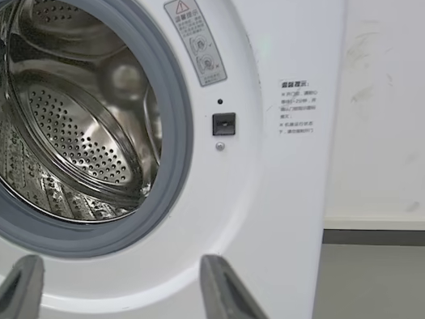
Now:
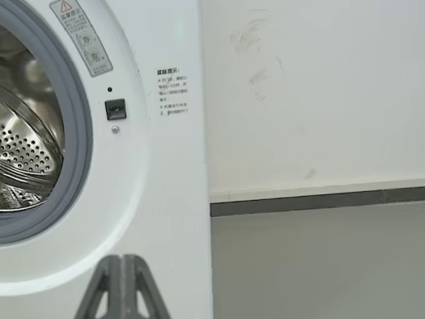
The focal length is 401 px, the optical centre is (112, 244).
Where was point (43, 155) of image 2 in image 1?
[120, 164]
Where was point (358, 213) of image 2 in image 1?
out of view
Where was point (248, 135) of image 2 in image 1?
[345, 158]
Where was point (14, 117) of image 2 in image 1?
[94, 124]
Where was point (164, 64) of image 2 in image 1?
[292, 76]
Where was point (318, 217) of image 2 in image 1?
[417, 255]
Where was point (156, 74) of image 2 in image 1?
[281, 86]
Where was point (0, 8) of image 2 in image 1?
[109, 6]
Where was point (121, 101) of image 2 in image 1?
[231, 115]
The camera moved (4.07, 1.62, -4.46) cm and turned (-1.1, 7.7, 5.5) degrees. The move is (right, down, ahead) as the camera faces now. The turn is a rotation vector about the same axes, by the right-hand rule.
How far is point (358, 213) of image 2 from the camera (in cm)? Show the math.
Same point in image 1: out of view, so can't triangulate
Depth ≈ 104.4 cm
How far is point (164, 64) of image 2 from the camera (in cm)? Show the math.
Same point in image 1: (292, 76)
Lens distortion: small
With the camera's turn undone = (292, 76) rotated by (1.1, -7.7, -5.5) degrees = (216, 62)
Parallax in x = 216 - 164 = 52 px
Pixels from centre = 216 - 112 = 104 px
Depth = (focal length × move right - pixels from centre × move ahead) / parallax = (401 × 4.07 - 104 × (-4.46)) / 52 = (1632.07 - (-463.84)) / 52 = 2095.91 / 52 = 40.3 cm
